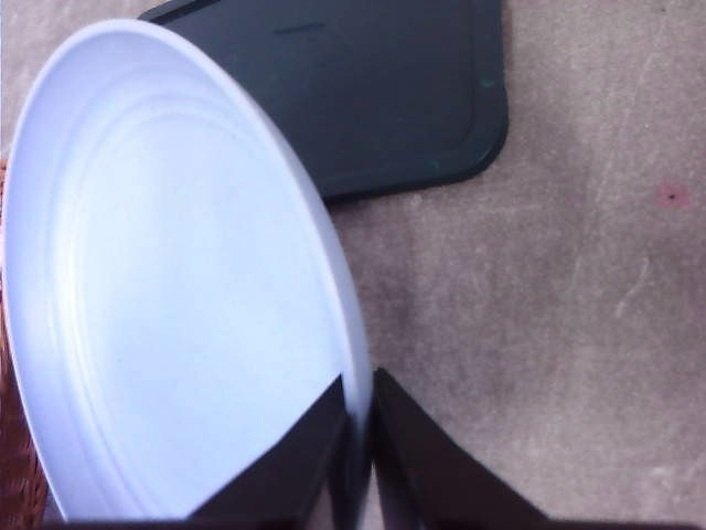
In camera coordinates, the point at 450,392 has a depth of 0.204m.
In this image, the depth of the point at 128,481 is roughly 0.202m.
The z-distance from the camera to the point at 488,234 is 0.211m.
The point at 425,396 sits 0.209m from the camera.
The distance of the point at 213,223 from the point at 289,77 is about 0.143m.
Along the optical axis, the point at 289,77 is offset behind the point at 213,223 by 0.111m.
